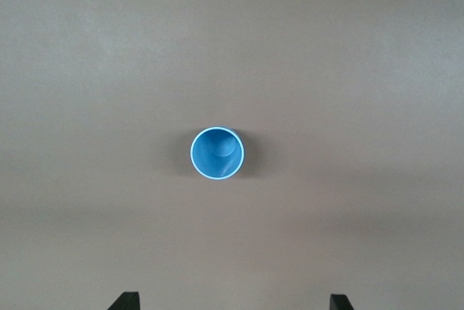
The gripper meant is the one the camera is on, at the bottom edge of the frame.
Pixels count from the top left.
[request] depth of the cup at [217, 153]
Answer in mm. Roughly is fine.
[reply] Roughly 574 millimetres.
[request] In the image from the wrist camera, what shift lines the gripper up on the cup at [217, 153]? Answer in mm. Roughly is fine.
[reply] Left: 60 millimetres / up: 65 millimetres.
